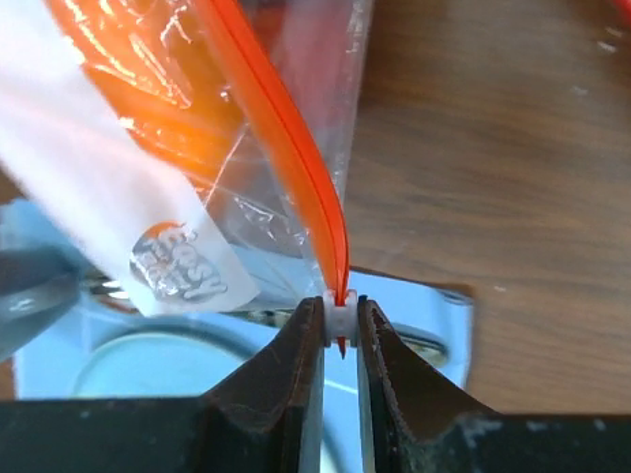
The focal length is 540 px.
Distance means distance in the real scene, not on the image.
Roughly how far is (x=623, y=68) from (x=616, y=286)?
97 mm

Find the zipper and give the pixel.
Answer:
(258,89)

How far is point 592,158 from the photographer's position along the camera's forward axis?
231 millimetres

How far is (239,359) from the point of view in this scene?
0.316 metres

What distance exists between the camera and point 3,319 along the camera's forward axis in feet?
0.959

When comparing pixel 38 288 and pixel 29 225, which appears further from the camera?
pixel 29 225

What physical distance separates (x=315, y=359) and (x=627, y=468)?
8.5cm

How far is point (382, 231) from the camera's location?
27.5 cm

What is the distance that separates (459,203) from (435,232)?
19 millimetres

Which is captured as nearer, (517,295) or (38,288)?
(517,295)

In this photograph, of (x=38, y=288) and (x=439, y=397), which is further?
(x=38, y=288)

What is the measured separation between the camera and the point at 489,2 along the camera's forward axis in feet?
0.760

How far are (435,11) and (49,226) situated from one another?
0.858 ft

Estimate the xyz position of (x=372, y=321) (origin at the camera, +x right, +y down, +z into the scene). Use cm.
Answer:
(1.3, 1.9, 12.2)

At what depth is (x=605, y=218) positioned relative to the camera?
0.769 feet

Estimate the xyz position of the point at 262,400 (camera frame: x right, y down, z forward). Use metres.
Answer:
(-0.008, 0.024, 0.080)

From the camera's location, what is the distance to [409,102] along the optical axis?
255mm

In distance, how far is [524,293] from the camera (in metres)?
0.256
